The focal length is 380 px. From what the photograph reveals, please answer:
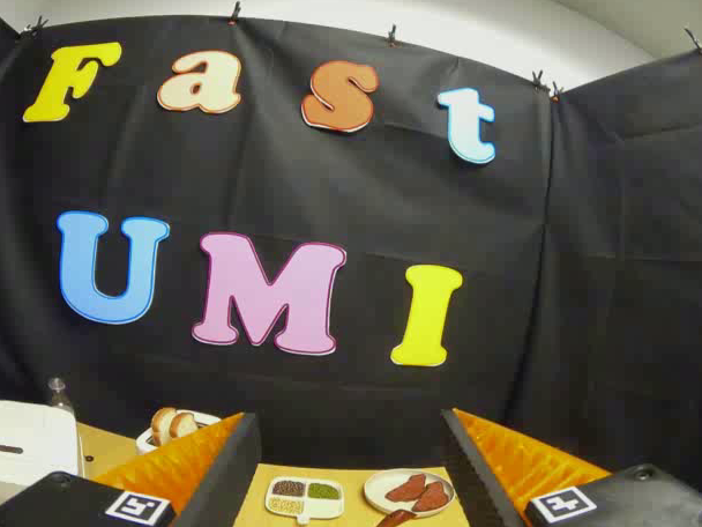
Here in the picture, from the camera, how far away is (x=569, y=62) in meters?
1.405

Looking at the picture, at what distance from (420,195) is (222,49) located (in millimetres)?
793

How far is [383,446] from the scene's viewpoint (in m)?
0.908

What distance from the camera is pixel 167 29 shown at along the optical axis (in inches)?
32.60

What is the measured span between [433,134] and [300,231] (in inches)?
20.98

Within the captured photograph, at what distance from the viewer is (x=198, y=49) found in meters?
0.874

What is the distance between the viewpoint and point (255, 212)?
886 mm

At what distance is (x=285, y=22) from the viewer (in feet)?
3.139

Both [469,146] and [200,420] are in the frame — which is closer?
[200,420]

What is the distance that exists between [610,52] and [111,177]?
102.88 inches

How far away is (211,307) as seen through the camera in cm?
84.2

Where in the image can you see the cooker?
(7,451)

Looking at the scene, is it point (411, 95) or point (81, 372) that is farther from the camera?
point (411, 95)

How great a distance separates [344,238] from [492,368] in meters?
0.604

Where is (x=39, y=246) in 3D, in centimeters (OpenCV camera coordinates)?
(-81.3, -4.0, 71.2)

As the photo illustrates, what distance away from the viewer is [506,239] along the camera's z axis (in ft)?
3.425

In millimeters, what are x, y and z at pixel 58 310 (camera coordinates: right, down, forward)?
(-764, 148, 738)

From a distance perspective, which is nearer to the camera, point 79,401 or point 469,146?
point 79,401
